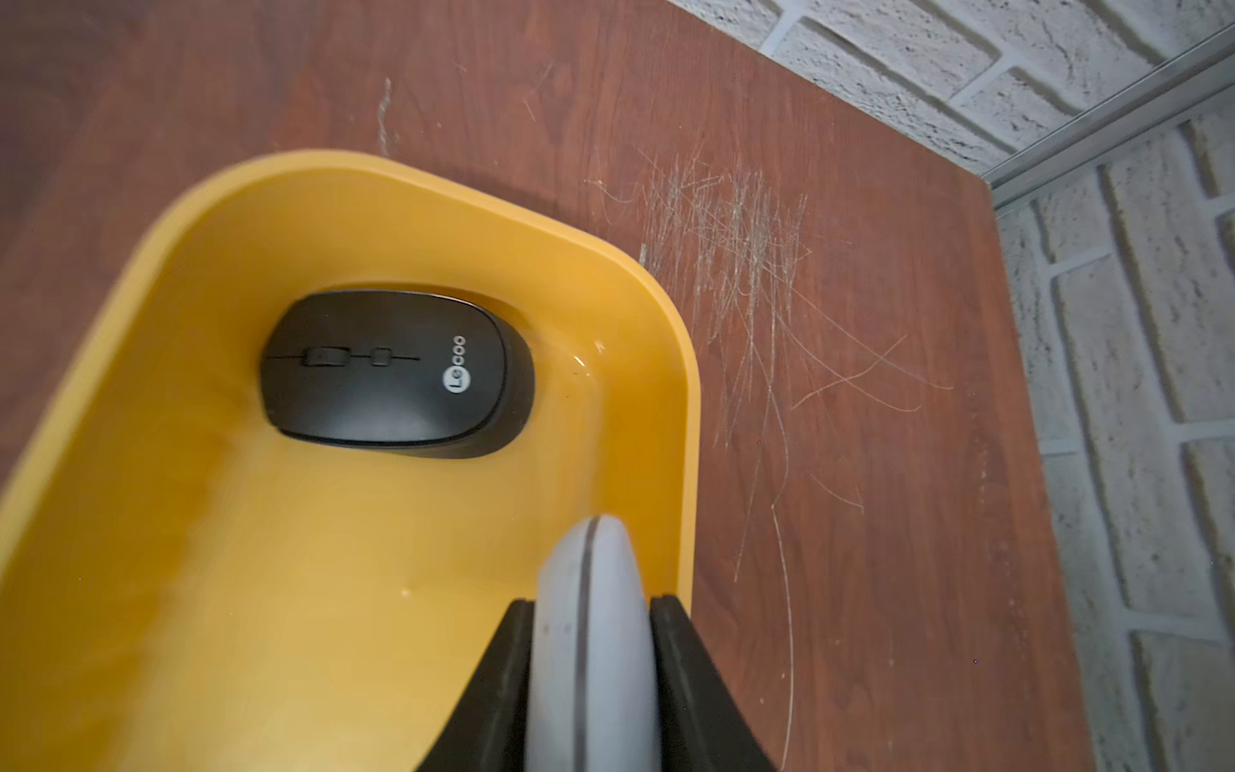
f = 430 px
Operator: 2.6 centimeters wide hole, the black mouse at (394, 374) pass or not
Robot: no
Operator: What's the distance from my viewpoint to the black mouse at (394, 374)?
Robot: 0.154 meters
